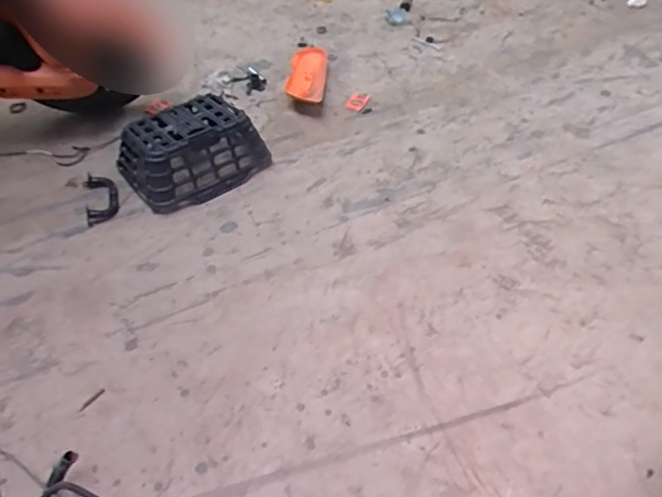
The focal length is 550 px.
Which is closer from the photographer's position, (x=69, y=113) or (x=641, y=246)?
(x=641, y=246)

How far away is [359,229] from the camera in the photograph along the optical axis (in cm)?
118.9

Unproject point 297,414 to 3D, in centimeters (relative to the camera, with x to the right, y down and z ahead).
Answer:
(-5.5, 27.1, 90.1)

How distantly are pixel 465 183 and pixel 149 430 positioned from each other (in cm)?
85.4

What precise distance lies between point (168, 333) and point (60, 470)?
28.7 cm

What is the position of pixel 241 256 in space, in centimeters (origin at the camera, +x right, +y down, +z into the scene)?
(-18.4, 1.7, 112.4)

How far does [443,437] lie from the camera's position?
0.87 meters

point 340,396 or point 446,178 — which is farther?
point 446,178

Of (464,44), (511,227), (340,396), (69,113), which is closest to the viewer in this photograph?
(340,396)

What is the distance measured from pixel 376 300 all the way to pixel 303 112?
641 millimetres

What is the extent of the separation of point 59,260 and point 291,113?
696mm

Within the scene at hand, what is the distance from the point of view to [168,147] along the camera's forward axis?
116.9cm

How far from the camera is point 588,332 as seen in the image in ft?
3.27

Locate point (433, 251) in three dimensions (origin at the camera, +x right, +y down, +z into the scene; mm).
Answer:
(211, 6, 1138)

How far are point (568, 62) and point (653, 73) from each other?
0.23 m

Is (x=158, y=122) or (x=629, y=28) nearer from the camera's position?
(x=158, y=122)

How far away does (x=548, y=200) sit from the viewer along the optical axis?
1.24 meters

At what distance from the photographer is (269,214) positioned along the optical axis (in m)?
1.21

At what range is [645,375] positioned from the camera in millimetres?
924

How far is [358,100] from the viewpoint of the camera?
1513 mm

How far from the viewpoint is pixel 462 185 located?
128.4 centimetres

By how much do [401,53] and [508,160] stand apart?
56.7 cm

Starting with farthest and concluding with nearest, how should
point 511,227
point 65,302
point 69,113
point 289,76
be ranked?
point 289,76, point 69,113, point 511,227, point 65,302
